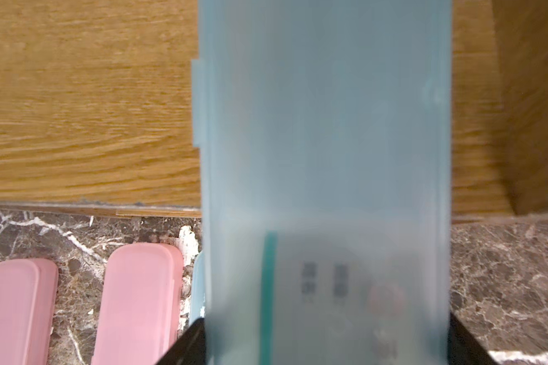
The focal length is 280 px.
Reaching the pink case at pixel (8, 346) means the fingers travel 30.3 cm to the left, 18.5 cm down and 10.7 cm forward.
